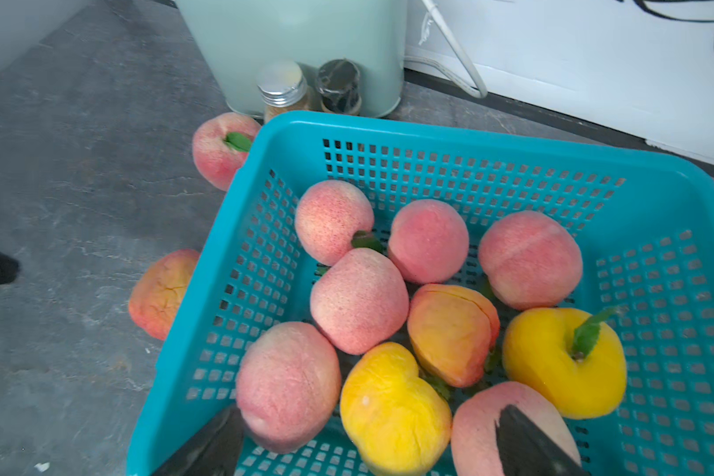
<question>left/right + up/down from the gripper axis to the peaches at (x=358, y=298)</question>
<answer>Shift 0.4 in to the left and 2.2 in down.</answer>
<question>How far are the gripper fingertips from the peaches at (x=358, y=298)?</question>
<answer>About 4.9 in from the peaches at (x=358, y=298).</answer>
